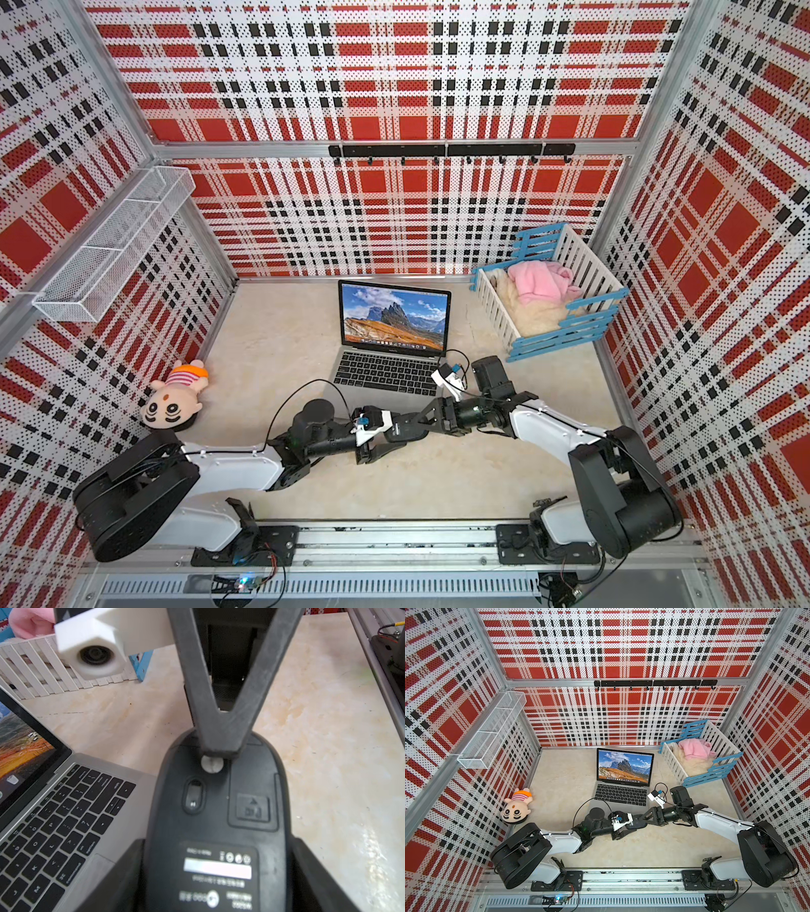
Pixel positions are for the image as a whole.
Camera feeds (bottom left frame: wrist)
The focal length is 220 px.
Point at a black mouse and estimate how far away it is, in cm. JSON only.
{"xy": [216, 822], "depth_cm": 8.1}
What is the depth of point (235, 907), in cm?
6.6
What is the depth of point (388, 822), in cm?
18.3
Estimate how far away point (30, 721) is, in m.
0.262
